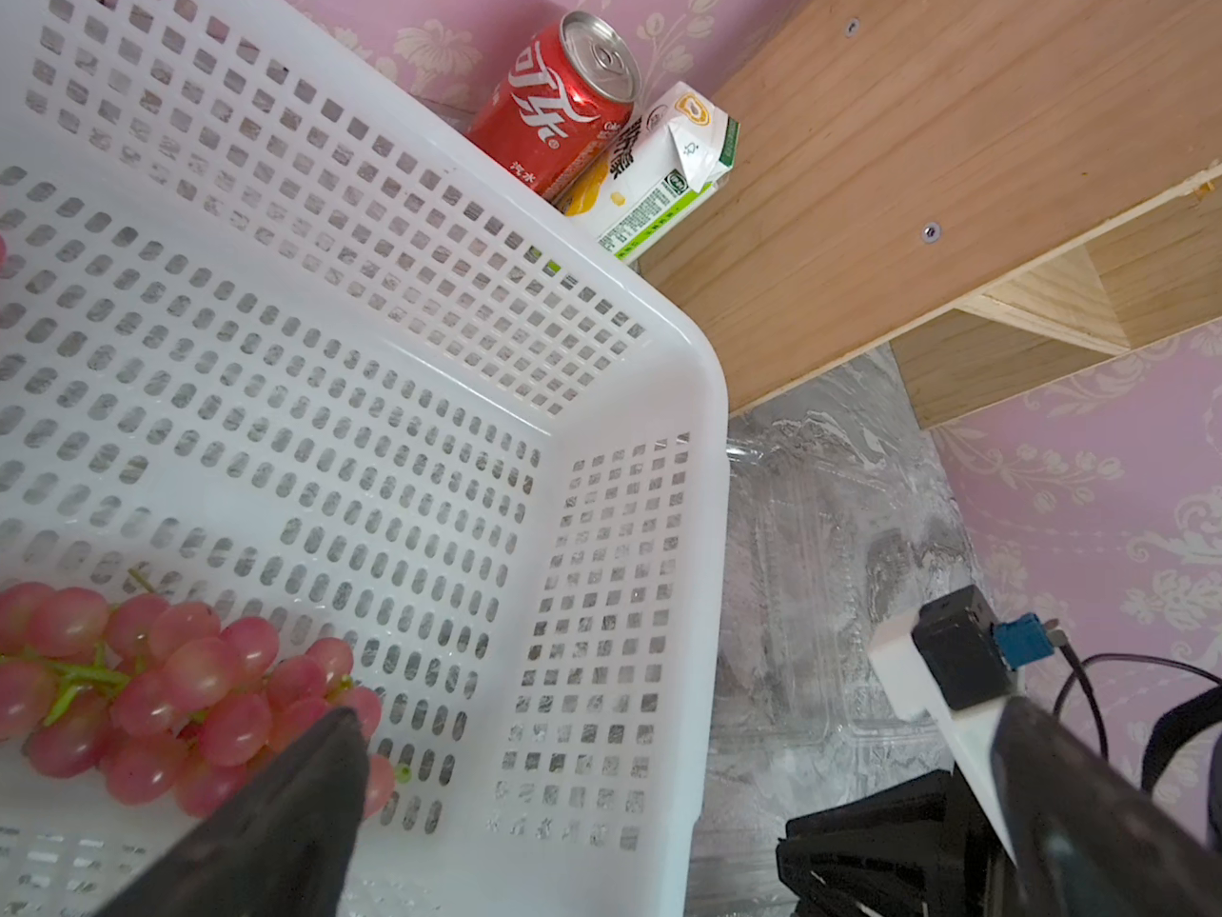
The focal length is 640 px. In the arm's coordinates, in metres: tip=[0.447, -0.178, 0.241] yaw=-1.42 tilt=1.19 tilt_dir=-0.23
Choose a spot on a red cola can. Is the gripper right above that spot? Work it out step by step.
Red cola can: pixel (560, 106)
Where the gripper would land: (268, 779)
Error right in the image ≈ 0.026 m
Error up in the image ≈ 0.286 m
Image right, in the arm's axes = (cos(yaw), sin(yaw)) = (cos(-1.42), sin(-1.42)) = (0.150, -0.989)
Image up, in the arm's axes = (-sin(yaw), cos(yaw)) = (0.989, 0.150)
Move = error right × image right + error up × image up = 0.026 × (0.150, -0.989) + 0.286 × (0.989, 0.150) = (0.287, 0.017) m
New position = tip + move = (0.447, -0.178) + (0.287, 0.017) = (0.734, -0.161) m
Length of the move = √(0.287² + 0.017²) = 0.288 m
Lined up (within 0.02 m)? 0.288 ≥ 0.02, so no
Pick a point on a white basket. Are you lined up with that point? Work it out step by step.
White basket: pixel (331, 388)
Where the gripper would land: (268, 779)
Error right in the image ≈ -0.019 m, ignoring height (the point only appears right of the landing spot because of the viewpoint)
Error up in the image ≈ 0.148 m
Image right, in the arm's axes = (cos(yaw), sin(yaw)) = (cos(-1.42), sin(-1.42)) = (0.150, -0.989)
Image up, in the arm's axes = (-sin(yaw), cos(yaw)) = (0.989, 0.150)
Move = error right × image right + error up × image up = -0.019 × (0.150, -0.989) + 0.148 × (0.989, 0.150) = (0.144, 0.041) m
New position = tip + move = (0.447, -0.178) + (0.144, 0.041) = (0.591, -0.137) m
Length of the move = √(0.144² + 0.041²) = 0.150 m
Lined up (within 0.02 m)? 0.150 ≥ 0.02, so no
